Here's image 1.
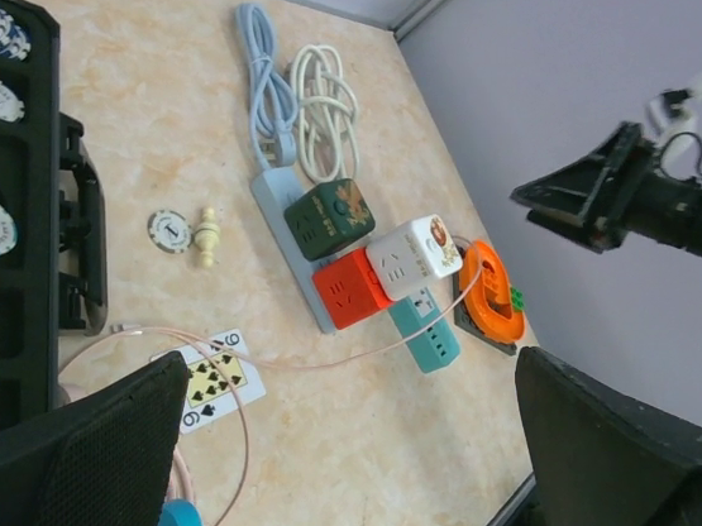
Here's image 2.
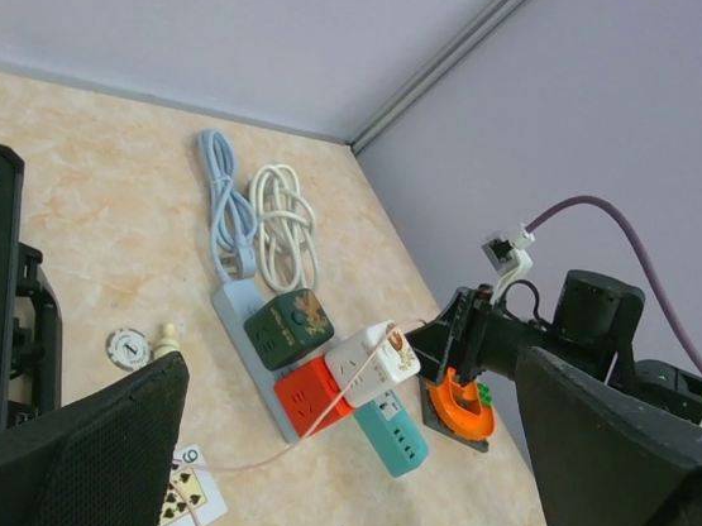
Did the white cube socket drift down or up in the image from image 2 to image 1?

up

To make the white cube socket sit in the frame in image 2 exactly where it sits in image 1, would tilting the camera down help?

yes

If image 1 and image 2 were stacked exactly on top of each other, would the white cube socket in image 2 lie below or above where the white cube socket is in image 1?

below

